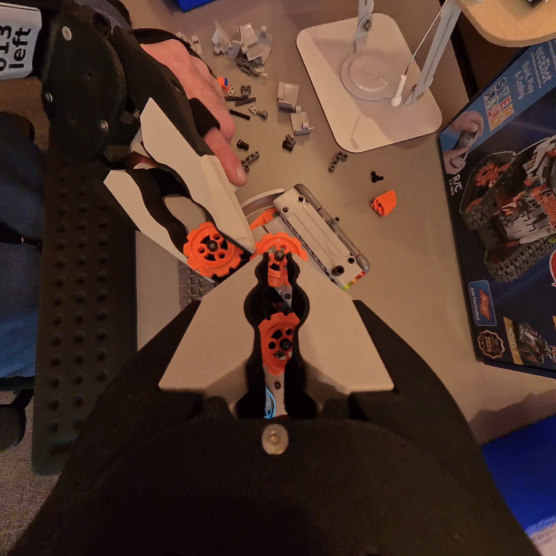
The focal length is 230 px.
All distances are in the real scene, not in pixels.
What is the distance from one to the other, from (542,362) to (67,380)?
0.47m

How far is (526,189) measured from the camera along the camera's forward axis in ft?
0.76

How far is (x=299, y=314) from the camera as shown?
10.5 centimetres

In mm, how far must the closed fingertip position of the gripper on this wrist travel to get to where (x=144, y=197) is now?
100

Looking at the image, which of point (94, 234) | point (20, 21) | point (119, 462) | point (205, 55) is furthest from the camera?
point (205, 55)

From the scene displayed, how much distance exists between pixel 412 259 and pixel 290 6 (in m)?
0.45

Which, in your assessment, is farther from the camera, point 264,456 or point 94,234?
point 94,234

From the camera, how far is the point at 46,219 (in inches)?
10.81

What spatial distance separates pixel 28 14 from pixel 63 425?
31.9 centimetres

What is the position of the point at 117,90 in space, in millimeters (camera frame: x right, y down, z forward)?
(-89, -104, 129)

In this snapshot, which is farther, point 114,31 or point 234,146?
point 234,146

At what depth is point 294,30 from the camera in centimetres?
36.6

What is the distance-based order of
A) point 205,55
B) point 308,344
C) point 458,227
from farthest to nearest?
1. point 205,55
2. point 458,227
3. point 308,344

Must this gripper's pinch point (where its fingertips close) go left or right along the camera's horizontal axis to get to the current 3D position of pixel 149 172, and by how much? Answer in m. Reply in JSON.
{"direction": "left", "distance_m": 0.092}

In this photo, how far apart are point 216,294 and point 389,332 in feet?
0.22

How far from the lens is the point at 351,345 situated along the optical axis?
0.08m

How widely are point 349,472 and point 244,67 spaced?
0.47m

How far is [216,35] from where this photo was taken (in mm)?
334

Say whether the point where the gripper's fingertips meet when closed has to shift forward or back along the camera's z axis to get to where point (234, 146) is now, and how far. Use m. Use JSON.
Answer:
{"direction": "forward", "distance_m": 0.174}

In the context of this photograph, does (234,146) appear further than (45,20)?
Yes

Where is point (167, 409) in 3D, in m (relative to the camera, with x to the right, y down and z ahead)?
(-0.028, 0.033, 0.058)

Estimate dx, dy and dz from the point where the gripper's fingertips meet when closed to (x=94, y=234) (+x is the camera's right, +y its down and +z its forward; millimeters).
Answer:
(-216, -36, 121)

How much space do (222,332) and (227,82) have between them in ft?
1.34

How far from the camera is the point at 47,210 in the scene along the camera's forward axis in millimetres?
276

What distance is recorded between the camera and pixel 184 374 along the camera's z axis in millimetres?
66

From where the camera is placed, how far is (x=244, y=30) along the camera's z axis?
13.37 inches

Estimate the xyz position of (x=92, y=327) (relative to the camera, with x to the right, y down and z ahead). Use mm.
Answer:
(-203, 54, 255)
